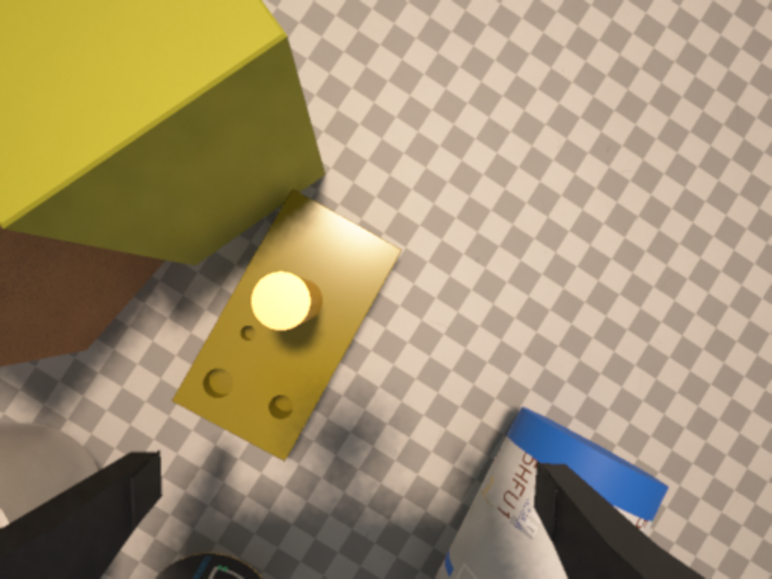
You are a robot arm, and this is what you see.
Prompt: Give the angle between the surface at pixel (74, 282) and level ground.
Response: About 90°.

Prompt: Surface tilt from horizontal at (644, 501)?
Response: About 22°.

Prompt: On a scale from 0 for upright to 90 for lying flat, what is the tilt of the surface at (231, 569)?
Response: About 0°.

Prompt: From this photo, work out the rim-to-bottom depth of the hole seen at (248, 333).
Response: About 0.9 centimetres.

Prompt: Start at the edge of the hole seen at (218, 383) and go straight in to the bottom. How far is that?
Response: About 0.9 centimetres.

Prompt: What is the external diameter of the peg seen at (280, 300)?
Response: About 2.0 centimetres.

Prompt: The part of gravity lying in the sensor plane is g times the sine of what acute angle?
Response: About 3°.

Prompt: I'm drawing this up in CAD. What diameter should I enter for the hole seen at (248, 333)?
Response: About 0.7 centimetres.

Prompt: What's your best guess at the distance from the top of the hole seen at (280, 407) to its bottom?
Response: About 1.6 centimetres.

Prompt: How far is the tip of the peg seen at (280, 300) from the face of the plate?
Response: About 5.7 centimetres.

